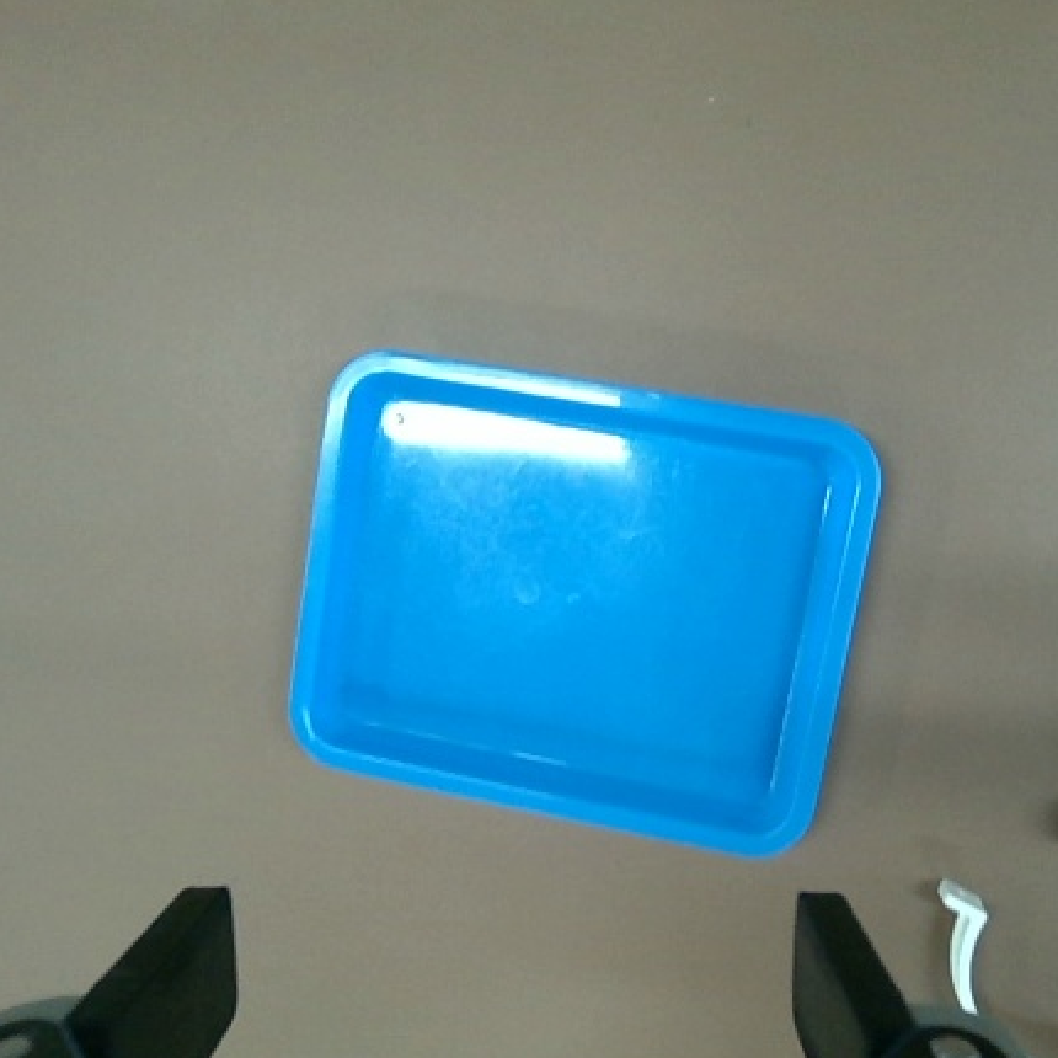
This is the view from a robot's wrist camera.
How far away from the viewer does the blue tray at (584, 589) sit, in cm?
Around 60.0 centimeters
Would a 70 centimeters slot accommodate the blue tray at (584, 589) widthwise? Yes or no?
Yes
